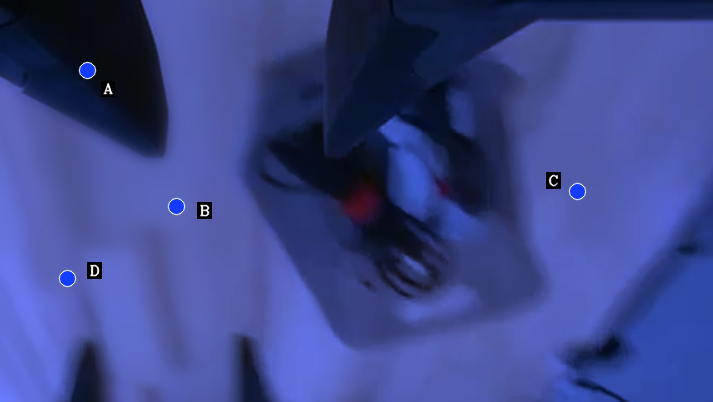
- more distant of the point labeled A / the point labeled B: the point labeled B
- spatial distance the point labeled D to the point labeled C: 40.0 centimetres
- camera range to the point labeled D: 42.3 centimetres
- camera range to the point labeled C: 42.4 centimetres
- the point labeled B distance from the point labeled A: 32.8 centimetres
